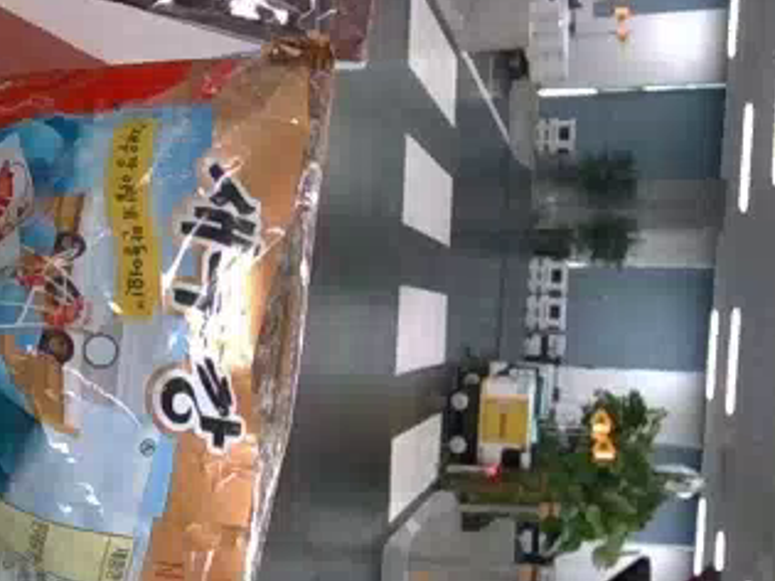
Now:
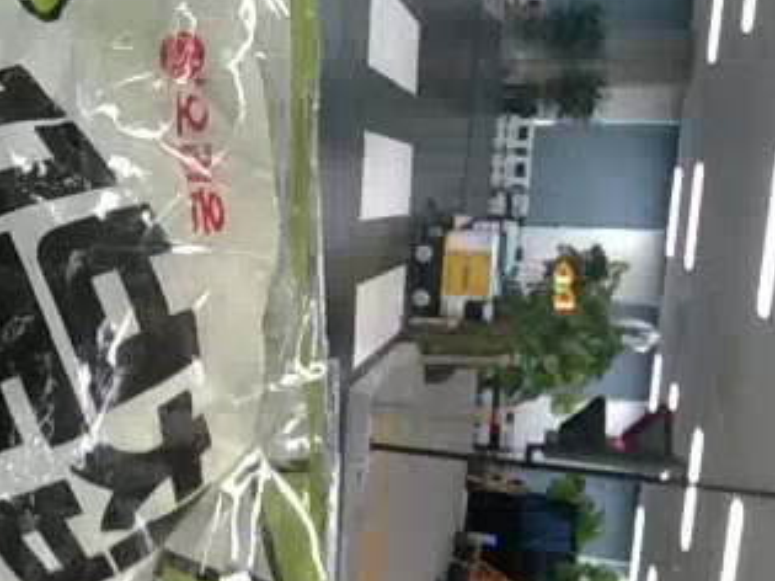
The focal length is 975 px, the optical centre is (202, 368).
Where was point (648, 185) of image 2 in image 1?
[684, 327]
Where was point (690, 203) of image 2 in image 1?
[728, 348]
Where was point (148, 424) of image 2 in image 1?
out of view
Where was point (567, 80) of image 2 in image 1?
[599, 224]
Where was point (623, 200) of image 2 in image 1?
[660, 342]
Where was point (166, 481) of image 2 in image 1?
out of view
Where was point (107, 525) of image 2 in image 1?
out of view
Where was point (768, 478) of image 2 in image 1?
out of view
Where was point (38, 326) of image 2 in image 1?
out of view
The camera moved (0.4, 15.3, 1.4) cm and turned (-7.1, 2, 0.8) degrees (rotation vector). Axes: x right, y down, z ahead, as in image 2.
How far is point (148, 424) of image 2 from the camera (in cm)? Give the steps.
Same point in image 1: out of view, so can't triangulate
Depth: about 19.3 cm
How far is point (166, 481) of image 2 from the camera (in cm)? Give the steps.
Same point in image 1: out of view, so can't triangulate
Depth: about 19.5 cm
